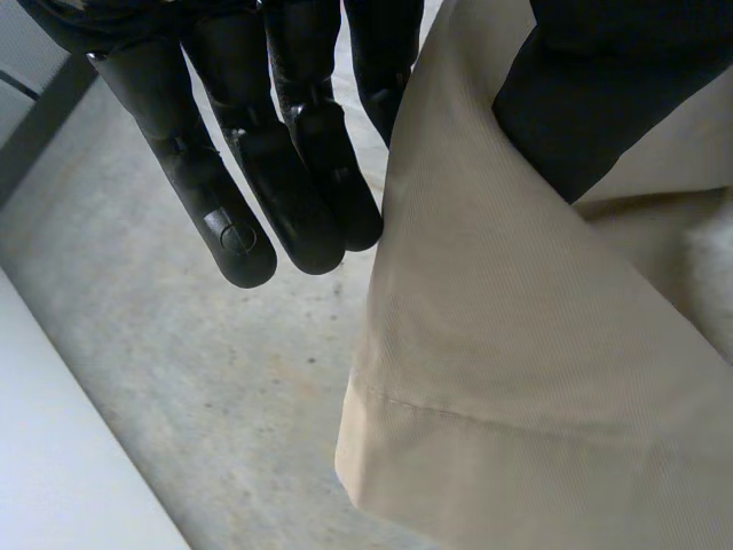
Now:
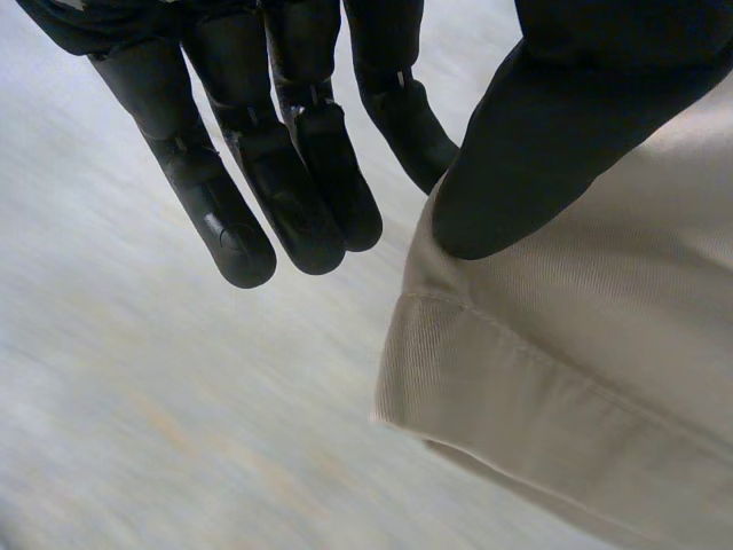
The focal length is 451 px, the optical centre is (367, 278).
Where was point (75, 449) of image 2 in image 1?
[289, 513]
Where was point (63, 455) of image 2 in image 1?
[280, 519]
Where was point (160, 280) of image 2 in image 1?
[346, 337]
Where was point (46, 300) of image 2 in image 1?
[251, 369]
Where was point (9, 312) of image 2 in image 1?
[224, 382]
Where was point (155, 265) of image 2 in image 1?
[339, 323]
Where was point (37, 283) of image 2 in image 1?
[242, 354]
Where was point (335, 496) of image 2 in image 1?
out of view
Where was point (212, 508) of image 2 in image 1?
out of view
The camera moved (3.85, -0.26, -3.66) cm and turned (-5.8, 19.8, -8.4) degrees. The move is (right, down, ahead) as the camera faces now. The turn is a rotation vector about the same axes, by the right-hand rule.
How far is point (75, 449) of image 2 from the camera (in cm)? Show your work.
Match in image 1: (289, 513)
Lens distortion: small
With the camera's turn undone = (289, 513) rotated by (5.8, -19.8, 8.4) degrees = (84, 459)
Shift in y = 459 - 449 = 10 px
Pixels from centre = 459 - 278 = 181 px
Depth = (focal length * move down - pixels from centre * move ahead) / shift = (451 * (-0.26) - 181 * (-3.66)) / 10 = (-117.26 - (-662.46)) / 10 = 545.2 / 10 = 54.5 cm
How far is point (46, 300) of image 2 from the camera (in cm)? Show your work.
Match in image 1: (251, 369)
Lens distortion: small
With the camera's turn undone = (251, 369) rotated by (5.8, -19.8, 8.4) degrees = (53, 300)
Shift in x = 53 - 46 = 7 px, too small to triangulate
Depth by eye: about 60.2 cm
